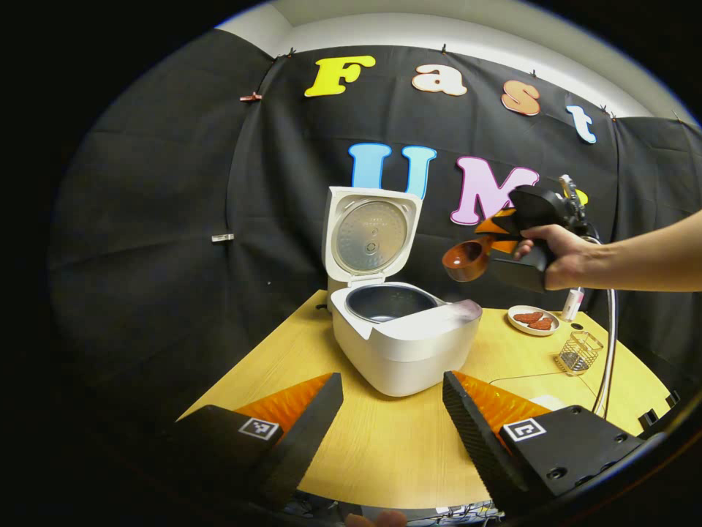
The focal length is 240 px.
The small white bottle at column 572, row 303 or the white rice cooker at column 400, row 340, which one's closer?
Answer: the white rice cooker
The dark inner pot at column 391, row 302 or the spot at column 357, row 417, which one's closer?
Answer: the spot at column 357, row 417
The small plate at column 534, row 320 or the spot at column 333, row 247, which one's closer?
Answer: the spot at column 333, row 247
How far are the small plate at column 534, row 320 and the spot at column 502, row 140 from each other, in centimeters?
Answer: 79.9 cm
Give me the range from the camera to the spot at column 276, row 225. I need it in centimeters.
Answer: 91.3 cm
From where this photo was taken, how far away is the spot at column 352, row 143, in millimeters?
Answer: 790 mm
